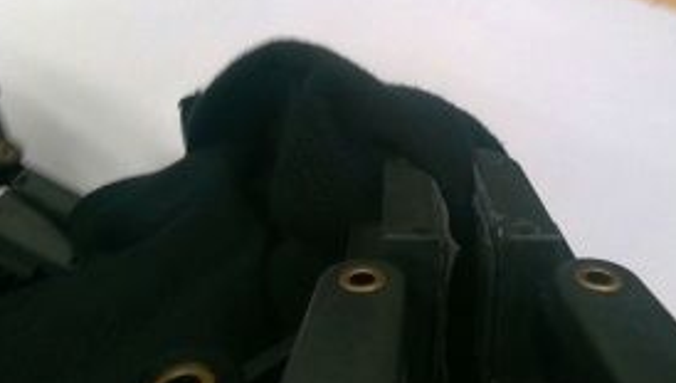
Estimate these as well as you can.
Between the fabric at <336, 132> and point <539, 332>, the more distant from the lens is the fabric at <336, 132>.
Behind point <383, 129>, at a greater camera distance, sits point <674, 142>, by 129mm.
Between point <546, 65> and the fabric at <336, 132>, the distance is 208mm.
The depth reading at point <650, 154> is 233mm.
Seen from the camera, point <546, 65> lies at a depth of 277mm.
